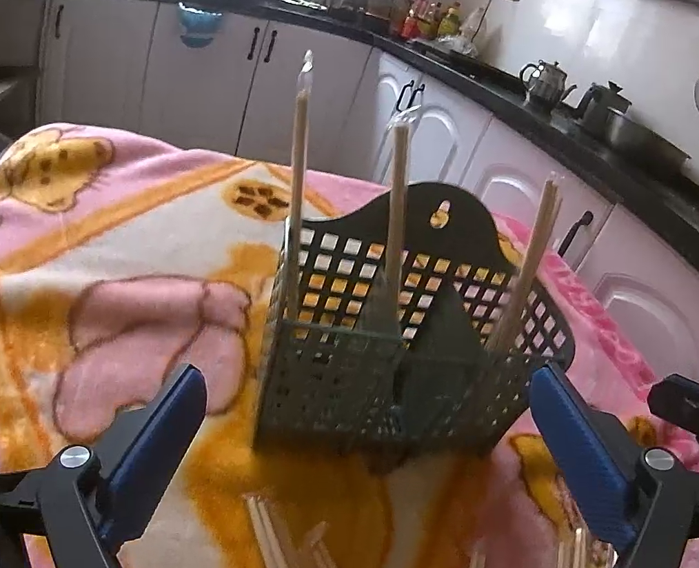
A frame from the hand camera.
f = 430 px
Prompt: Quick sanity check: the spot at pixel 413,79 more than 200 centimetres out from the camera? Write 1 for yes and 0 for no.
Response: 0

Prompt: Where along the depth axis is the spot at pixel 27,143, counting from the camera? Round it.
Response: 39 centimetres

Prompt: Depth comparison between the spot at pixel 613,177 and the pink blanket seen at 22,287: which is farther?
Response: the spot at pixel 613,177

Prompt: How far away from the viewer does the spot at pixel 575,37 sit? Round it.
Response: 118 centimetres

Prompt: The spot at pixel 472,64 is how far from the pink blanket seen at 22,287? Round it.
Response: 124 centimetres

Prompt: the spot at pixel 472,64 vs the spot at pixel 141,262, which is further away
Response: the spot at pixel 472,64

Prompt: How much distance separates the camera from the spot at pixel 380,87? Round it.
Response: 139 centimetres

